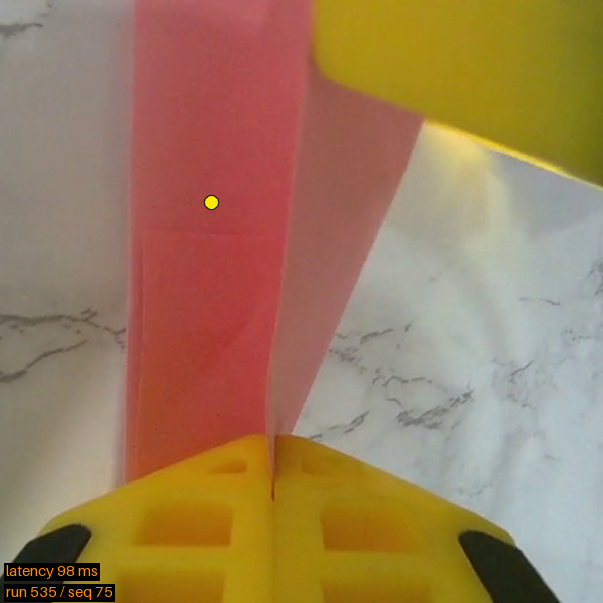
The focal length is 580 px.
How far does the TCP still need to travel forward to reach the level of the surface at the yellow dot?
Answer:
17 mm
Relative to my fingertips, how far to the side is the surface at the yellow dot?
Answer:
10 mm to the left
